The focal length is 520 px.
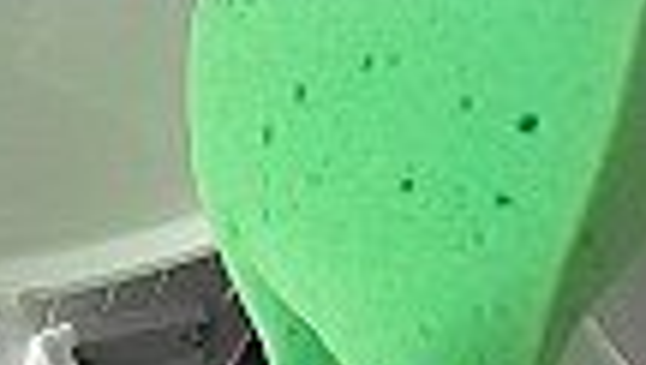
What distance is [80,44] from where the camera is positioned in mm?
193

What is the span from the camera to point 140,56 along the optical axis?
205 millimetres

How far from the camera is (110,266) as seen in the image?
0.769 feet

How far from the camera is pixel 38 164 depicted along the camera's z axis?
0.209 metres

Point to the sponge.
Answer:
[421,146]

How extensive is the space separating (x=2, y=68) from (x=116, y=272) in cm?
9.9

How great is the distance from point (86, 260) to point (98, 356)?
25.43 inches

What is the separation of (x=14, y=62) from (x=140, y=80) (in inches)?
1.79

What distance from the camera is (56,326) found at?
29.13 inches

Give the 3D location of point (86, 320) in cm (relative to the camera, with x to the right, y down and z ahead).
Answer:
(-35.0, 20.4, 77.1)

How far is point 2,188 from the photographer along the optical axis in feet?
0.678

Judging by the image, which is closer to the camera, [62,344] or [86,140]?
[86,140]

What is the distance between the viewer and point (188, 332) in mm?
901

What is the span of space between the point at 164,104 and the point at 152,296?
68.4 centimetres

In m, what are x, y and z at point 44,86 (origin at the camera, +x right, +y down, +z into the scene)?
(-0.107, -0.037, 0.196)

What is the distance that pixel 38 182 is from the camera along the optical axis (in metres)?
0.212

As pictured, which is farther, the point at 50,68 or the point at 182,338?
the point at 182,338

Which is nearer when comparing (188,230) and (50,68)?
(50,68)
